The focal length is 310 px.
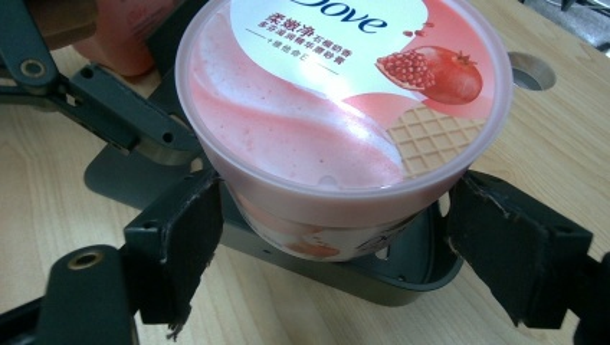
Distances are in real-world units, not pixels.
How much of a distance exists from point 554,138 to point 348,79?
0.775 feet

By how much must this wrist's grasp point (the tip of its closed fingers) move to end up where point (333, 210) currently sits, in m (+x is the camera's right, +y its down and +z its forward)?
(-0.003, 0.002, -0.046)

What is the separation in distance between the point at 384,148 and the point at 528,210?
0.035 m

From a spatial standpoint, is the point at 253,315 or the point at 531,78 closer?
the point at 253,315

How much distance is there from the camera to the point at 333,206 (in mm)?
64

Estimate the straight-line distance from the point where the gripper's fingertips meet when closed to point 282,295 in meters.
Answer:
0.083

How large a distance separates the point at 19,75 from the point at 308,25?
8.0 centimetres

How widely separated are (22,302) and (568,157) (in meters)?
0.349

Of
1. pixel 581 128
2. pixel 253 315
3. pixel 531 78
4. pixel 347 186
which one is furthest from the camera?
pixel 531 78

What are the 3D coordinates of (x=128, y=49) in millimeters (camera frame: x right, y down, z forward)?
(-128, -90, 226)

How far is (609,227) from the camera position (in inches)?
7.66

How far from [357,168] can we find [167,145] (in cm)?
6.7

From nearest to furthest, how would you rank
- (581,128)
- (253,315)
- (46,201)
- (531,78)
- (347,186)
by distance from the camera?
(347,186), (253,315), (46,201), (581,128), (531,78)

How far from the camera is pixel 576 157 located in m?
0.223

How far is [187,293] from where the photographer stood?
0.070 m

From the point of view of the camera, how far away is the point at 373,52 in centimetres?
7.7

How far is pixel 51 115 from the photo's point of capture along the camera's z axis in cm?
22.4

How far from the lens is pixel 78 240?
0.177m

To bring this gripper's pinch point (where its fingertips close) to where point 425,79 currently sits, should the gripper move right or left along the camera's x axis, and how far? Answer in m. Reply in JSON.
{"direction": "right", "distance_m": 0.020}

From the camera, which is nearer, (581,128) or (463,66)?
(463,66)

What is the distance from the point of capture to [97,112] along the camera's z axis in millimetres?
97

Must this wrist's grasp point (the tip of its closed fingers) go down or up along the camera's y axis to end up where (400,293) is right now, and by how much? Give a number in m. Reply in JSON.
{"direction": "down", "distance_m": 0.048}

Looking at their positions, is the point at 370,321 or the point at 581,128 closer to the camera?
the point at 370,321

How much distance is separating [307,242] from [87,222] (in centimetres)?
15.5

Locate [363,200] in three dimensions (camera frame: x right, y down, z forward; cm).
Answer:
(1.2, 0.6, 6.2)

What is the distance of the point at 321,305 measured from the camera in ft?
0.541

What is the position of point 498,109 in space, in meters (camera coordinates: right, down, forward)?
(0.044, -0.014, 0.071)
